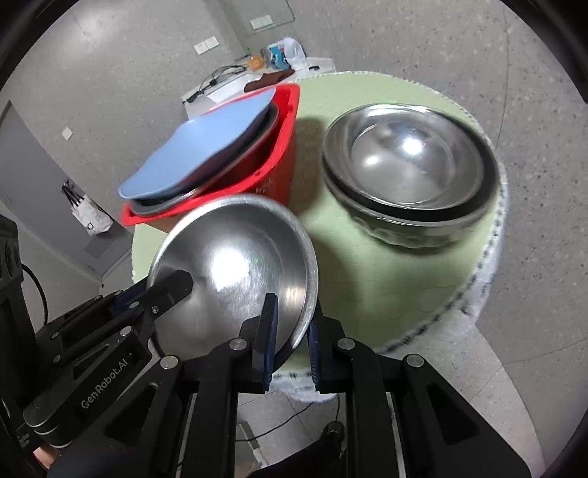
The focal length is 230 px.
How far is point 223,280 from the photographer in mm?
152

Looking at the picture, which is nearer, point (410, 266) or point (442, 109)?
point (410, 266)

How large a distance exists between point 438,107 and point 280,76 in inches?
28.52

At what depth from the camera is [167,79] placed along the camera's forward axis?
3.779 ft

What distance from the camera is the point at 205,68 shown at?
1.227 meters

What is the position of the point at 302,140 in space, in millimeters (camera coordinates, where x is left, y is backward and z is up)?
(-20, -294, 145)

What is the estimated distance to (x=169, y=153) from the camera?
25.3 cm

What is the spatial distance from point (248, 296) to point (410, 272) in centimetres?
12.1

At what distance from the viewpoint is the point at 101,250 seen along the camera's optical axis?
1817mm

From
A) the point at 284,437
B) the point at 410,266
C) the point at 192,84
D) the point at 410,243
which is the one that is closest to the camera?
the point at 410,243

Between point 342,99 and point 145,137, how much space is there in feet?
5.599

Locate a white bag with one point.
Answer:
(90,216)

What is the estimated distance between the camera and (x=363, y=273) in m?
0.169

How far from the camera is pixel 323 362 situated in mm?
73

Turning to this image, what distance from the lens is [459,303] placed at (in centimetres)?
13.1

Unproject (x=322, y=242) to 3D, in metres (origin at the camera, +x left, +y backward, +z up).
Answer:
(-0.029, -0.197, 0.001)

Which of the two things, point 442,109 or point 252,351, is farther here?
point 442,109

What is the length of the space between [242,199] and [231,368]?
0.097 m
